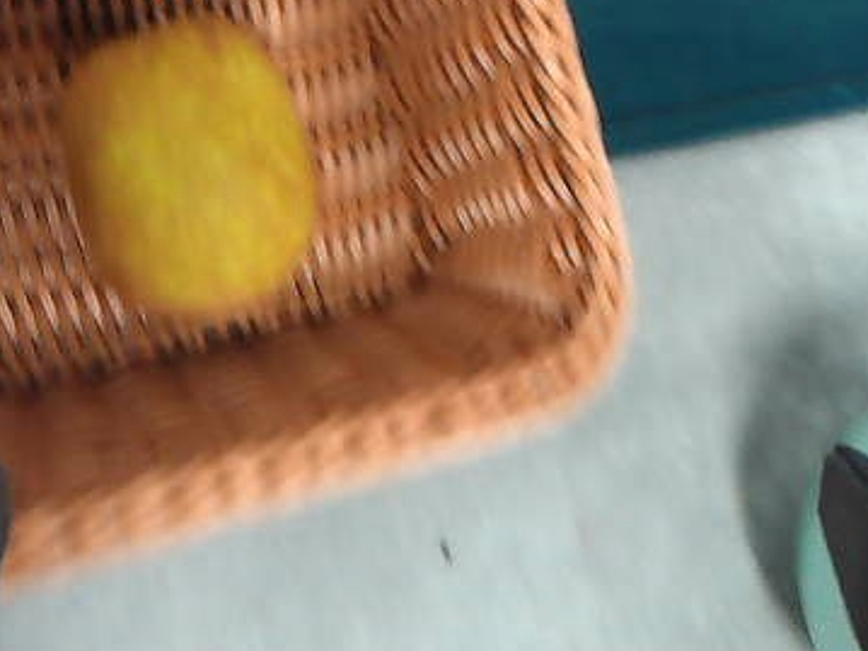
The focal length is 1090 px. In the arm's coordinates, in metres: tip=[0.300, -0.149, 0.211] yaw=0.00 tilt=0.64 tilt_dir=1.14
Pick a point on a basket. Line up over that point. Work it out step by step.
Basket: at (475, 122)
Going straight down, the gripper lands at: (259, 472)
Gap right in the picture ≈ 0.057 m
Gap up in the picture ≈ 0.089 m
Picture right, in the arm's axes = (cos(yaw), sin(yaw)) = (cos(0.00), sin(0.00)) = (1.000, 0.000)
Picture up, in the arm's axes = (-sin(yaw), cos(yaw)) = (0.000, 1.000)
Move = gap right × picture right + gap up × picture up = 0.057 × (1.000, 0.000) + 0.089 × (0.000, 1.000) = (0.057, 0.089) m
Goal = tip + move = (0.300, -0.149) + (0.057, 0.089) = (0.357, -0.060) m
Length of the move = √(0.057² + 0.089²) = 0.106 m
Lined up to begin with (within 0.02 m)? 0.106 ≥ 0.02, so no
